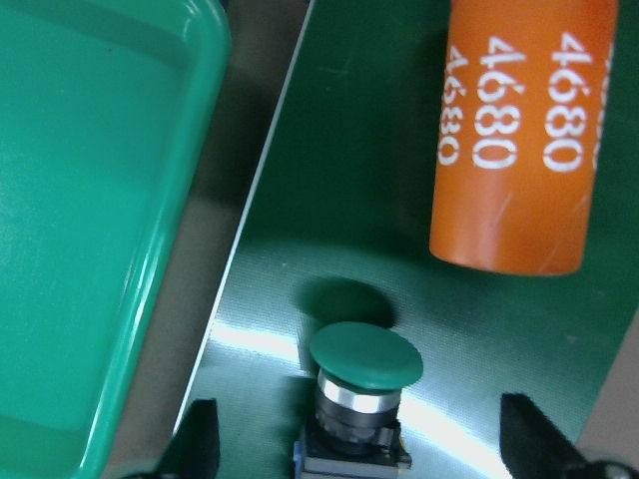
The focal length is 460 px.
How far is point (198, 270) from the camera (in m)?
0.234
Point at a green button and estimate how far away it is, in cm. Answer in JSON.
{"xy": [369, 356], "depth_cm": 15.0}
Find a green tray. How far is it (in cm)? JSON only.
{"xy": [110, 82], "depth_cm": 21.6}
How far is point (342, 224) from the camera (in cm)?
16.3
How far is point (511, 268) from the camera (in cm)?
12.6
